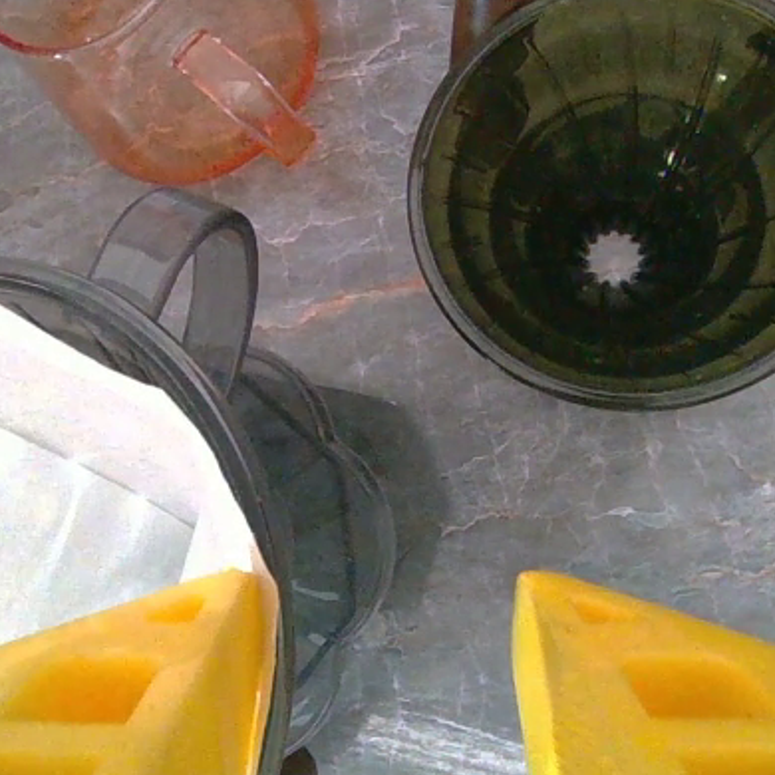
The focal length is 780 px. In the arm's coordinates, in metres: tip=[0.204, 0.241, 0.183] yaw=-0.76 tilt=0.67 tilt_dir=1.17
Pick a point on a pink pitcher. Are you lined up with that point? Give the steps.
Pink pitcher: at (167, 38)
Spot straight below the gripper: (528, 506)
Error right in the image ~ -0.091 m
Error up in the image ~ 0.137 m
Image right, in the arm's axes = (cos(yaw), sin(yaw)) = (cos(-0.76), sin(-0.76)) = (0.725, -0.689)
Image up, in the arm's axes = (-sin(yaw), cos(yaw)) = (0.689, 0.725)
Move = error right * image right + error up * image up = -0.091 * (0.725, -0.689) + 0.137 * (0.689, 0.725) = (0.028, 0.162) m
Target = tip + move = (0.204, 0.241) + (0.028, 0.162) = (0.232, 0.403) m
Distance to move = sqrt(0.028**2 + 0.162**2) = 0.164 m
Lined up (within 0.02 m)? 0.164 >= 0.02, so no
